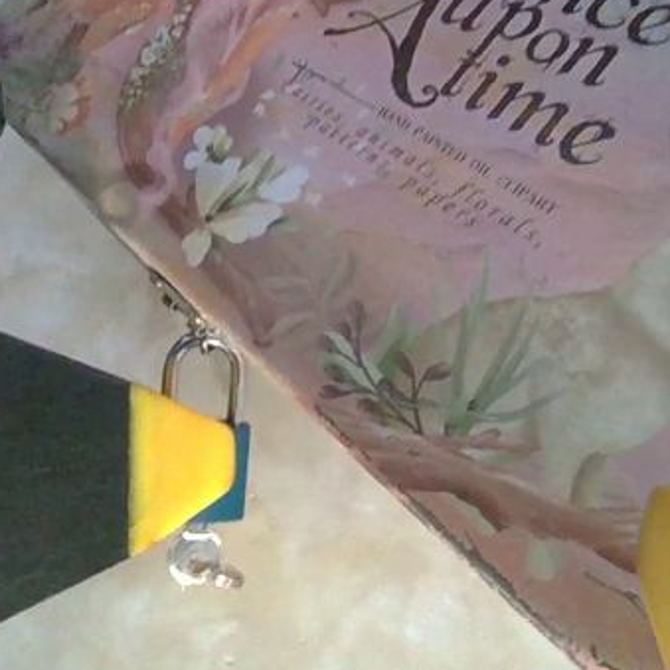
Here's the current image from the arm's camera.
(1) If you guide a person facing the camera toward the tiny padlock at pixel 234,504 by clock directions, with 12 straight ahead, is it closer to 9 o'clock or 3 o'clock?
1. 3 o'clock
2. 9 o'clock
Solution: 1
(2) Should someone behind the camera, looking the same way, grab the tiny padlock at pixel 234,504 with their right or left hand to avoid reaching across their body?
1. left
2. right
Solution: 1
